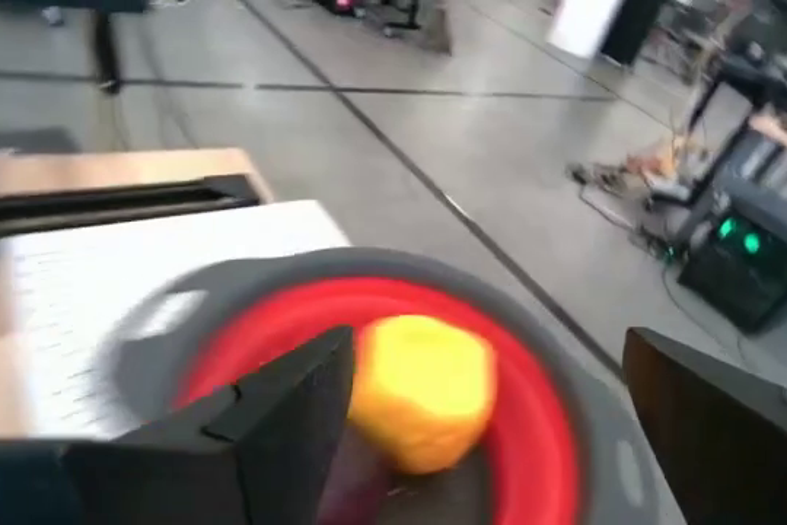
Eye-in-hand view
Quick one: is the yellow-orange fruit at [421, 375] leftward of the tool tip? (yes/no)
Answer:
yes
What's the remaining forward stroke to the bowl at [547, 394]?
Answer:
Approximately 114 mm.
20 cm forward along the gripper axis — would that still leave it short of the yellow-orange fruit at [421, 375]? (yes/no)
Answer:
no
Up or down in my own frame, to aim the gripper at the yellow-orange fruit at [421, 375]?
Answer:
Move down.
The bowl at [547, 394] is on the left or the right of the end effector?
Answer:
Looks like right.
